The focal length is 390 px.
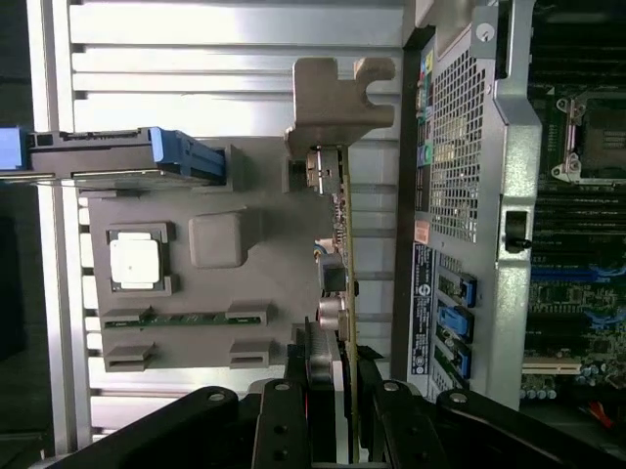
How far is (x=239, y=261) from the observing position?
0.679ft

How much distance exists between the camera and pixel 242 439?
0.097 metres

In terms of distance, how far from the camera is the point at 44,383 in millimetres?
1245

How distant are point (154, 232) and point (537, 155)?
290mm

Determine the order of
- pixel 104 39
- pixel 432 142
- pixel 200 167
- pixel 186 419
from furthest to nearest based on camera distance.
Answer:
1. pixel 104 39
2. pixel 432 142
3. pixel 200 167
4. pixel 186 419

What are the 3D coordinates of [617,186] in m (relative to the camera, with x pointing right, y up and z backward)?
(0.260, 0.045, -0.323)

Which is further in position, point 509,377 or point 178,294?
point 178,294

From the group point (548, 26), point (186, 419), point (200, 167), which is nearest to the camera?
point (186, 419)

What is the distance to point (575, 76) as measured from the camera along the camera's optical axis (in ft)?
1.028

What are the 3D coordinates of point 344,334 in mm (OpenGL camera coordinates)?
(11, -34, -136)

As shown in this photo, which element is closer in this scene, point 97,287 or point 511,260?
point 511,260

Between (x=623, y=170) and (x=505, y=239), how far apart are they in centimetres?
22.9

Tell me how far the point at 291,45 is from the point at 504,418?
329 mm

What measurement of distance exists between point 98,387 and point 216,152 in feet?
0.859

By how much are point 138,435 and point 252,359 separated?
0.265 metres

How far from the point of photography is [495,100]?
0.187 meters

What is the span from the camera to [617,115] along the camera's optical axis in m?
0.317

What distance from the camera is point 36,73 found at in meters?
0.339

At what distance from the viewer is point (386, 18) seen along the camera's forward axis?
32.9 centimetres

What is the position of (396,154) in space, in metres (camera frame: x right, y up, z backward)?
(0.075, 0.075, -0.343)

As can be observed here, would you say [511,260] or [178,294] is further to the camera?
[178,294]

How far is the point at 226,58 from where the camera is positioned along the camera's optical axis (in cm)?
33.7

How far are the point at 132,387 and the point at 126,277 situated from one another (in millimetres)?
117
